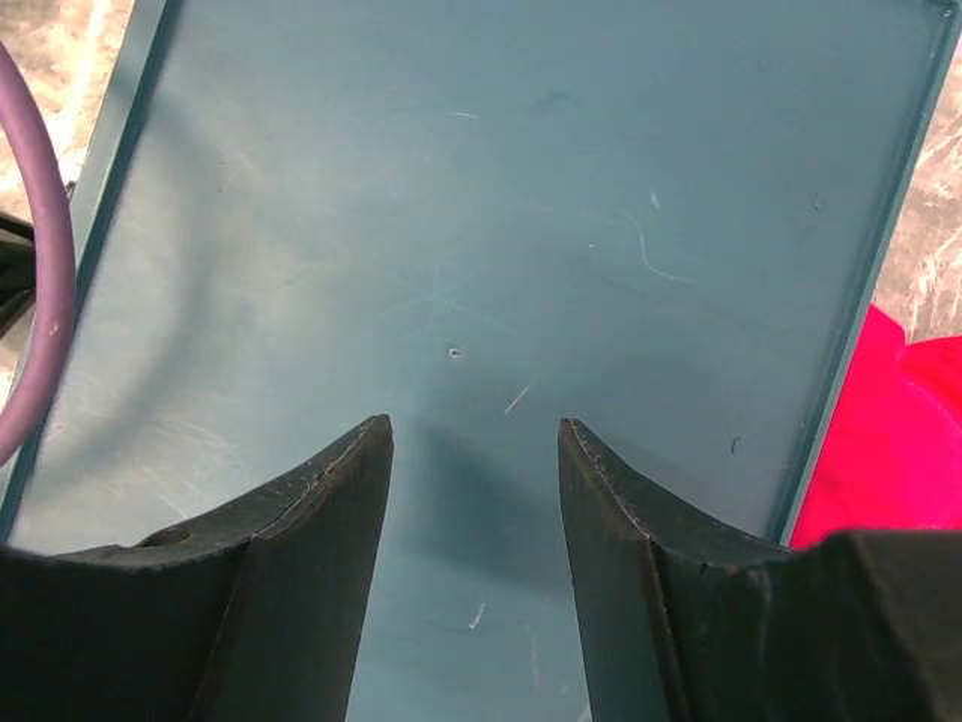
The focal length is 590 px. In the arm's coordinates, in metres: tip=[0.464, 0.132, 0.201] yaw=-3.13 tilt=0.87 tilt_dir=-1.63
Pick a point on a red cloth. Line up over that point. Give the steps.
Red cloth: at (890, 459)
Spot straight below the gripper: (468, 419)
Offset right in the image ~ 0.205 m
Offset up in the image ~ -0.032 m
Image right, in the arm's axes = (cos(yaw), sin(yaw)) = (cos(-3.13), sin(-3.13)) = (-1.000, -0.012)
Image up, in the arm's axes = (-sin(yaw), cos(yaw)) = (0.012, -1.000)
Move = offset right * image right + offset up * image up = 0.205 * (-1.000, -0.012) + (-0.032) * (0.012, -1.000) = (-0.205, 0.030) m
Goal = tip + move = (0.464, 0.132) + (-0.205, 0.030) = (0.259, 0.162) m
Distance to move = sqrt((-0.205)**2 + 0.030**2) = 0.207 m
Lined up before the move (within 0.02 m)? 0.207 >= 0.02, so no
